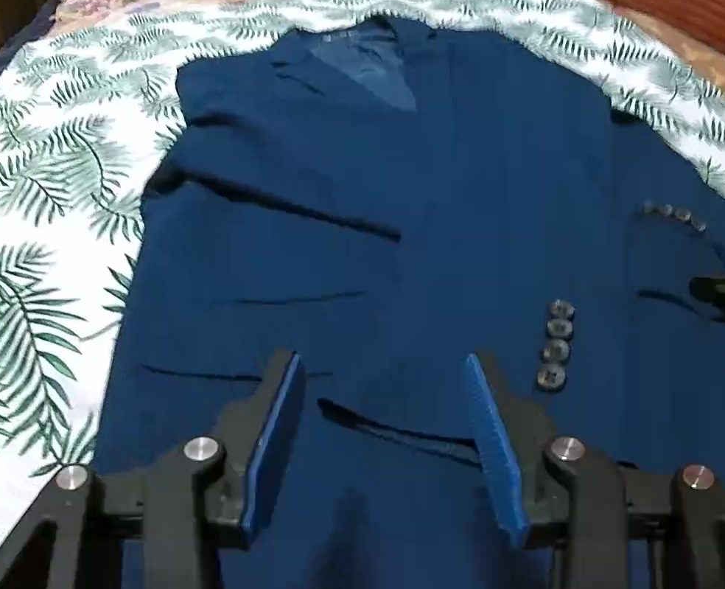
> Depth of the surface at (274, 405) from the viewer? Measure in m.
I'd estimate 0.093 meters.
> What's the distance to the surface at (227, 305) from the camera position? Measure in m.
Depth: 0.224 meters.
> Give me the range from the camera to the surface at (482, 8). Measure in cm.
The camera is 66.6 centimeters from the surface at (482, 8).
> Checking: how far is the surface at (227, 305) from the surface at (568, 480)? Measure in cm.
~18.8 centimeters
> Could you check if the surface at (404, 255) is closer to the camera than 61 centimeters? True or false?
true
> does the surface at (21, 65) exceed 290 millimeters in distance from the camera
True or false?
true
